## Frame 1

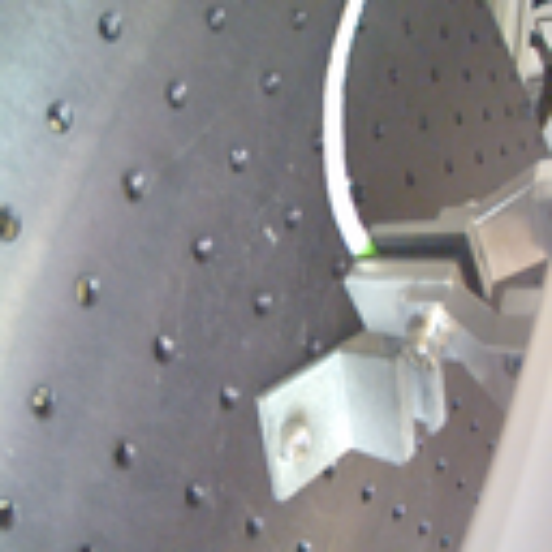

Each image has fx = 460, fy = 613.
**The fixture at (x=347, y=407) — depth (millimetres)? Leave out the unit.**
160

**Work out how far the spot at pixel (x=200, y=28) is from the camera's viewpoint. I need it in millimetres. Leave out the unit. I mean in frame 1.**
131

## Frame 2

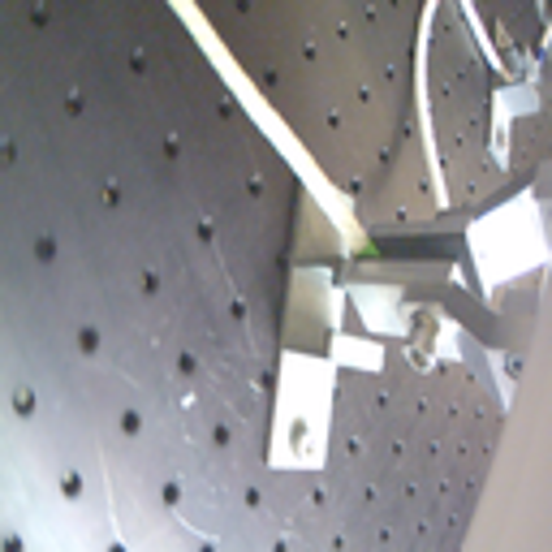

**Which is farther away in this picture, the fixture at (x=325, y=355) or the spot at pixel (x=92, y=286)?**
fixture at (x=325, y=355)

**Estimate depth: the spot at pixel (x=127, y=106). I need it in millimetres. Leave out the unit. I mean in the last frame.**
139

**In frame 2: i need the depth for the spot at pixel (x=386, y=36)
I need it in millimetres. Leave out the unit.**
217

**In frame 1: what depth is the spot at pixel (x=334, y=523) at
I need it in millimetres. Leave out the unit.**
162

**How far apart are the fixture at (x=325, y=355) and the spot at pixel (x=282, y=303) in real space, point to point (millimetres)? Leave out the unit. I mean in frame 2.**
28

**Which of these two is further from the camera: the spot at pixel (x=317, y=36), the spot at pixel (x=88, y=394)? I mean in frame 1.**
spot at pixel (x=317, y=36)

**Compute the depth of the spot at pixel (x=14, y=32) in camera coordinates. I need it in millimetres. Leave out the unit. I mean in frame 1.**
99

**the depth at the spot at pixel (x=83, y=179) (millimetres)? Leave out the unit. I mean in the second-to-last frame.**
111

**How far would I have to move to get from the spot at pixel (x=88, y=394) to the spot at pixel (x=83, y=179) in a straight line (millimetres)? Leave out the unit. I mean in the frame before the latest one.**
42

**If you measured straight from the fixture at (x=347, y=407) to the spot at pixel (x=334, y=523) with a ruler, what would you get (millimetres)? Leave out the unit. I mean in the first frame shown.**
35

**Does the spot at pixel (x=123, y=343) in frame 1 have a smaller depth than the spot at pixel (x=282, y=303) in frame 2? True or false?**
True.

